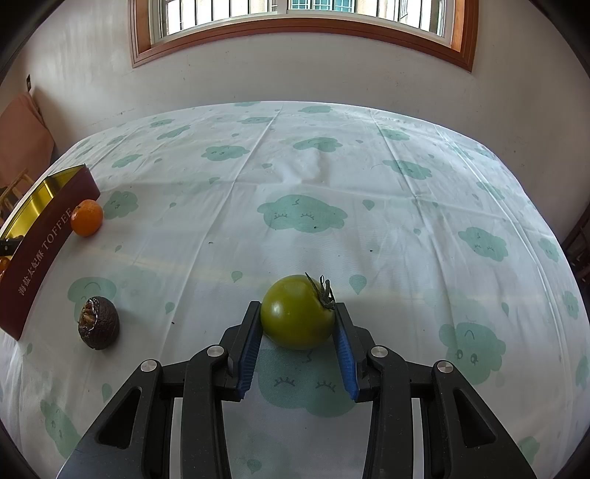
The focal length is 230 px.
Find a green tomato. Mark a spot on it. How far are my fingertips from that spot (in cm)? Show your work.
Where the fingertips would meet: at (297, 312), depth ≈ 12.9 cm
Green tomato: at (297, 311), depth ≈ 9.7 cm
Ahead = object depth − fingertip depth = 9.7 − 12.9 = -3.2 cm
Right of the fingertips ≈ 0.0 cm
Down from the fingertips ≈ -0.9 cm
Straight-line distance = √(ahead² + right² + down²) = √((-3.2)² + 0.0² + (-0.9)²) = 3.3 cm
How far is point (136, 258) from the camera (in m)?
0.151
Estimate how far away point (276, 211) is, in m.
0.184
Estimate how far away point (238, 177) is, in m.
0.218
